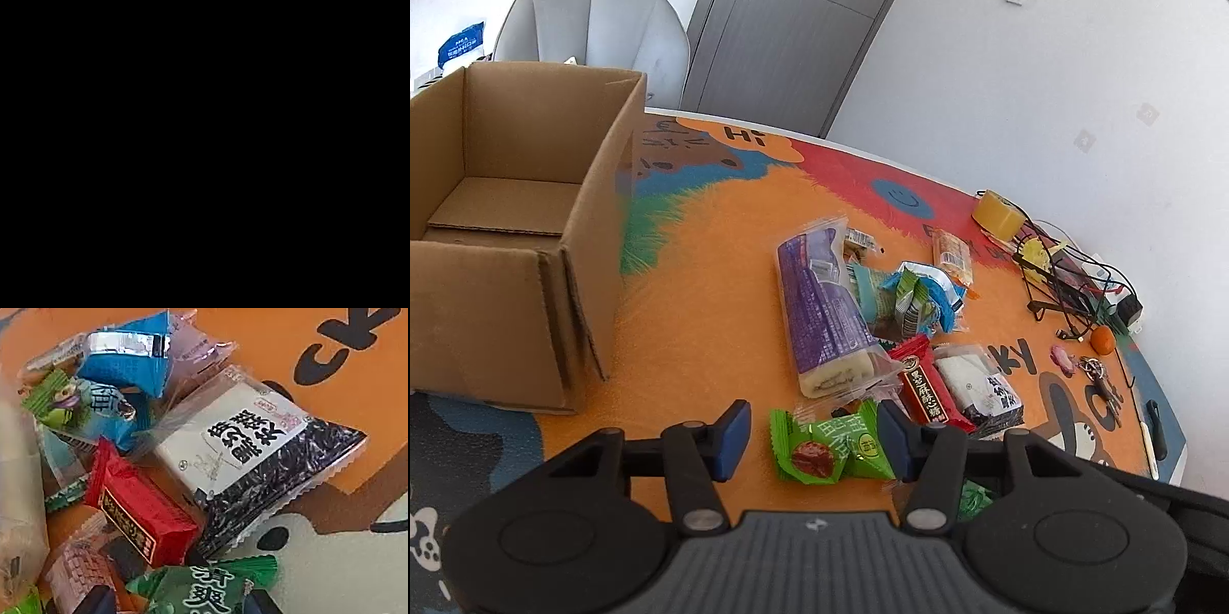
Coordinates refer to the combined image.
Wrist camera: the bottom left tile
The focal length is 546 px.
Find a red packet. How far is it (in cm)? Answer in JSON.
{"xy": [142, 513], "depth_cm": 20.3}
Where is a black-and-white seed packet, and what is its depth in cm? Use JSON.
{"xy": [255, 454], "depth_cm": 18.7}
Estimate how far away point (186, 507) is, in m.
0.205
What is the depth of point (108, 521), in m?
0.229
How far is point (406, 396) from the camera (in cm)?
21.1
